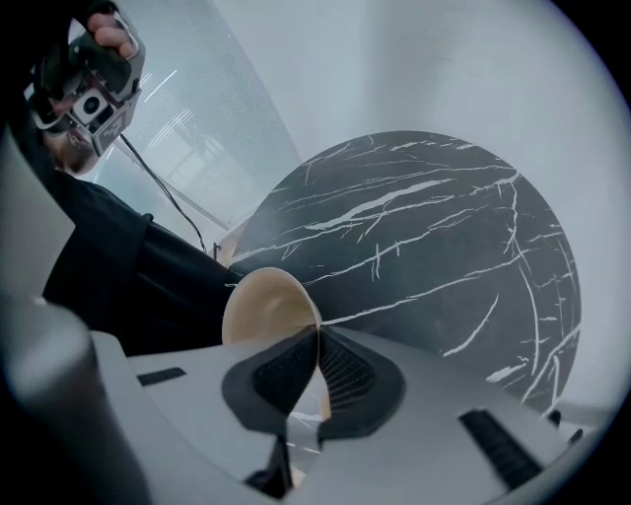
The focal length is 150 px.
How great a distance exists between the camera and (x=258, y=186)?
1.387 meters

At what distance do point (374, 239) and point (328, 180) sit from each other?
18.3cm

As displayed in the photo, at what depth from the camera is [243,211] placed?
156.6 centimetres

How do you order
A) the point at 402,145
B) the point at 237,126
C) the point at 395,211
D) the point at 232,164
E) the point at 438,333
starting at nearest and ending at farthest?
1. the point at 438,333
2. the point at 395,211
3. the point at 402,145
4. the point at 237,126
5. the point at 232,164

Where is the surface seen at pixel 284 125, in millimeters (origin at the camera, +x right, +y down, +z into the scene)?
(-274, -1049, 1002)

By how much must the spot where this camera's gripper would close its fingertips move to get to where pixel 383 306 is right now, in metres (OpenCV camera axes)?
(0.098, 0.023, 0.084)

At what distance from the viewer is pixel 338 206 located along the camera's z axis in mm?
285

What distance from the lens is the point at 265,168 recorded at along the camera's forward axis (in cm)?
125.5

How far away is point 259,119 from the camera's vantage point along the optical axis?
2.978ft

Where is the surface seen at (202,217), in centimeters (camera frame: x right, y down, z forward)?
(-129.2, -38.8, 140.9)

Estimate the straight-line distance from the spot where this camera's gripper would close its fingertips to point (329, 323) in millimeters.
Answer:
115

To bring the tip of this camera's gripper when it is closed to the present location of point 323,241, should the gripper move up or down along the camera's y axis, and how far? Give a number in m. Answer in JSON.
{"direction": "up", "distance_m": 0.072}

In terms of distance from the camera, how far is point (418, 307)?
17.2 centimetres

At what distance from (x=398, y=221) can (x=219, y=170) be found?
155.0 centimetres

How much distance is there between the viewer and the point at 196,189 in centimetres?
118.2

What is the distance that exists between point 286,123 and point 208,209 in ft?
3.909

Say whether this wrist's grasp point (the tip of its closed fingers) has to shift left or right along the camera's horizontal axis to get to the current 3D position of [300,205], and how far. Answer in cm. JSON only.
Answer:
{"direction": "left", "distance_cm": 3.2}

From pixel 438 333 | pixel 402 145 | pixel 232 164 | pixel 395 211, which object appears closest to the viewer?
pixel 438 333

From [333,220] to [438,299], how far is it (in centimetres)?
21.4

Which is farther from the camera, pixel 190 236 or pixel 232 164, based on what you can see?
pixel 190 236

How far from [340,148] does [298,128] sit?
3.191 feet

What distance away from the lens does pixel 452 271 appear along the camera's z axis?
0.171 m

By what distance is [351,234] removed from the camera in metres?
0.252

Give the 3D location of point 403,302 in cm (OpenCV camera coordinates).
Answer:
(11.9, 6.9, 18.2)

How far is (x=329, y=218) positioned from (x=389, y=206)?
0.114m

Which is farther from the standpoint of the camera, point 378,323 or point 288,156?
point 288,156

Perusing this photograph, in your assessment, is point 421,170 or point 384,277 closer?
point 384,277
